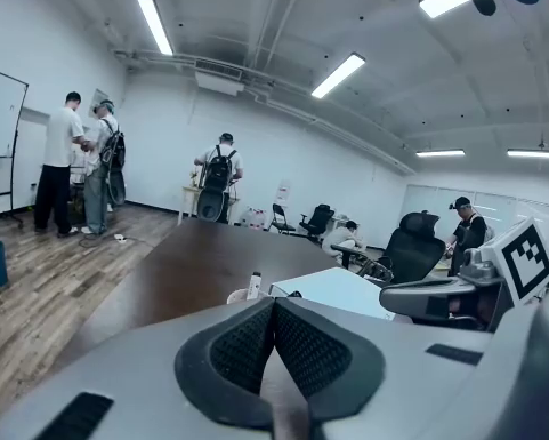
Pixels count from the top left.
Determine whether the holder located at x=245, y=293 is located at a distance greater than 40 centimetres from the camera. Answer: no
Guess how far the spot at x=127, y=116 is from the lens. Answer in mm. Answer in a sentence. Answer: Looking through the camera, the spot at x=127, y=116 is about 2757 millimetres away.
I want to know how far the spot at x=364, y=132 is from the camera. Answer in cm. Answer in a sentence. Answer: The range from the camera to the spot at x=364, y=132 is 402.3 centimetres.
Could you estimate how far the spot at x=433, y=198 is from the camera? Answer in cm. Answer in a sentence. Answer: The spot at x=433, y=198 lies at roughly 384.5 centimetres from the camera.
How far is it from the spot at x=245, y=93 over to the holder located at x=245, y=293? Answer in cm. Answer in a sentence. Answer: From the spot at x=245, y=93 to the holder located at x=245, y=293 it is 432.9 centimetres.
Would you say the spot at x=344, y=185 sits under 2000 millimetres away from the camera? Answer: no
